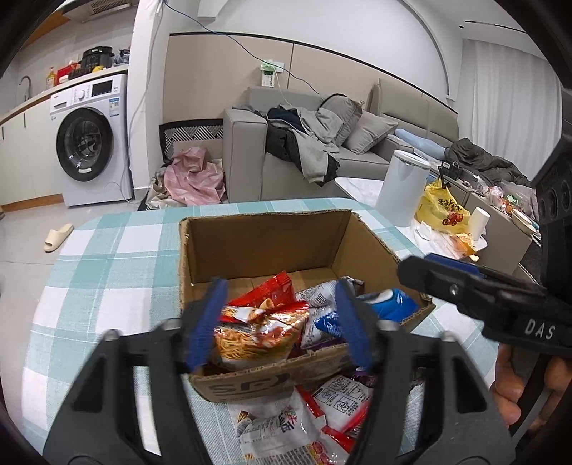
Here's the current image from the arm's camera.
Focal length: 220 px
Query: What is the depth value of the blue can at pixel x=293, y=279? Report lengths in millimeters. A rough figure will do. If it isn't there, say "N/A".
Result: N/A
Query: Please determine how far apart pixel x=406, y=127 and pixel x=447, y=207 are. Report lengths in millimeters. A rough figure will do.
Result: 1848 mm
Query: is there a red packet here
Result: yes
